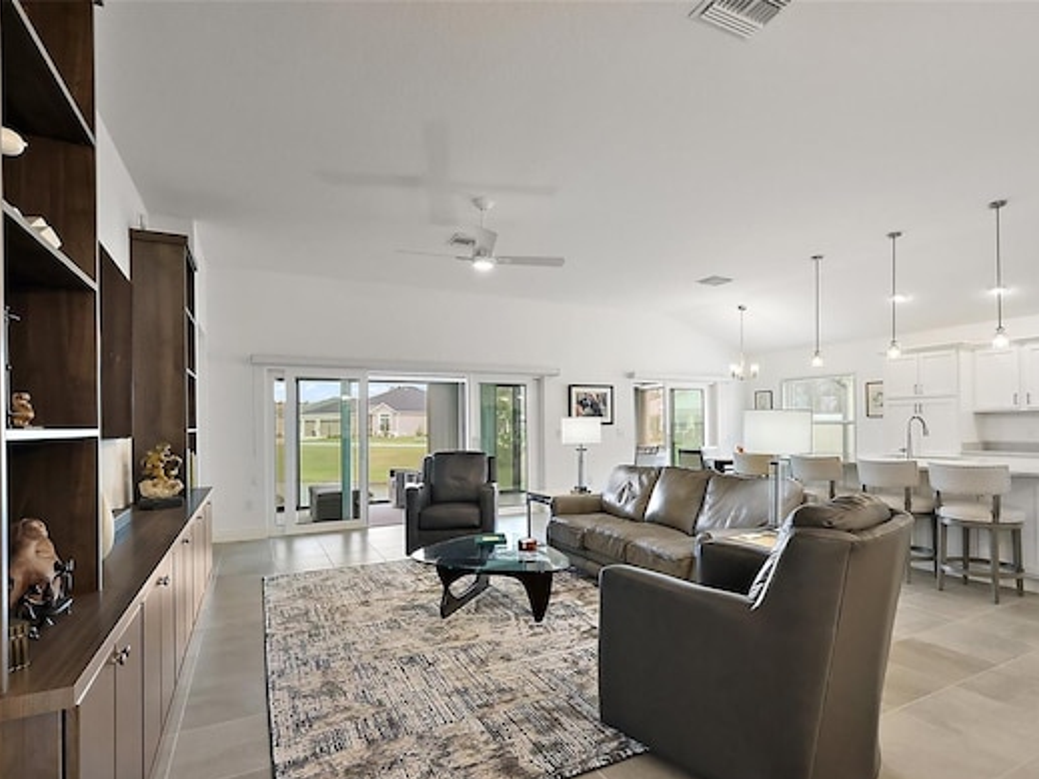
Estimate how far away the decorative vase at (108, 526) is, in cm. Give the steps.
Edges: (104, 493), (105, 557)
Physical size ≈ 25.6 cm
Apparent size = √((105 - 104)² + (557 - 493)²) = 64 px
Focal length ≈ 600 px
Distance from the camera = focal length · physical size / apparent size = 600 · 25.6 / 64 = 240.0 cm
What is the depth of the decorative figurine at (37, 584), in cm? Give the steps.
Edges: (38, 519), (34, 637)
Physical size ≈ 30.7 cm
Apparent size = √((38 - 34)² + (637 - 519)²) = 118 px
Distance from the camera = focal length · physical size / apparent size = 600 · 30.7 / 118 = 156.1 cm
